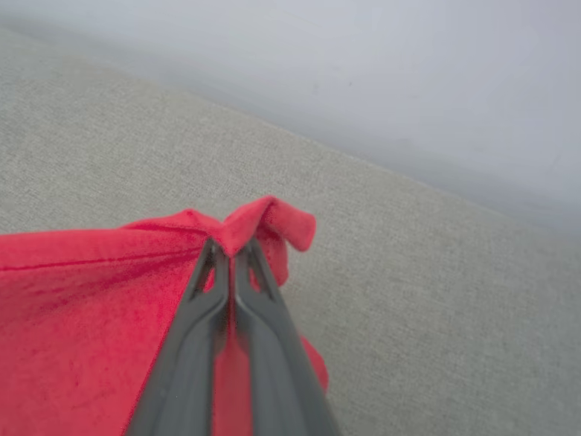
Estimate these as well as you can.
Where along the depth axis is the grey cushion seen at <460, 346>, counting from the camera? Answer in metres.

Its depth is about 0.277 m.

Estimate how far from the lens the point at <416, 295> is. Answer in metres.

Around 0.291 m.

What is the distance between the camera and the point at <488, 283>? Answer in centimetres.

Roughly 30.8 cm from the viewpoint.

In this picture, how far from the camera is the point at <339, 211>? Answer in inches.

12.6 in.

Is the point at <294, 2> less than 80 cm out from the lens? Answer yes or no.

Yes

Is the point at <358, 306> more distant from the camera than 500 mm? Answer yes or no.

No

